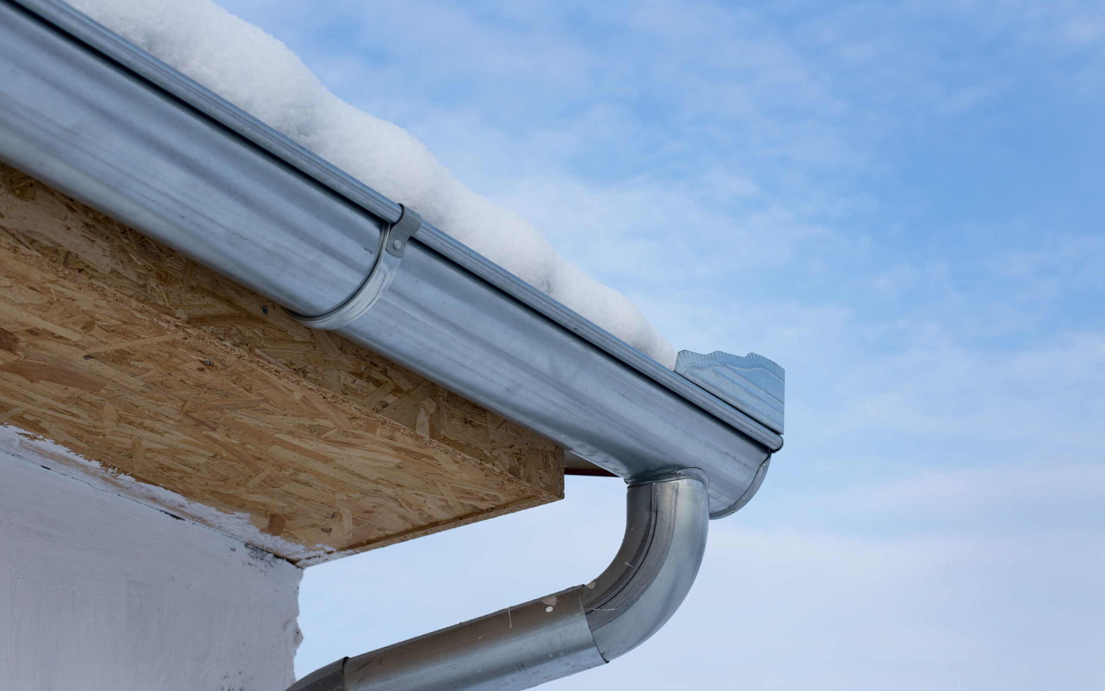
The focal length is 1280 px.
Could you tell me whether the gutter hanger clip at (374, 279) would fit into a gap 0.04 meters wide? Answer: yes
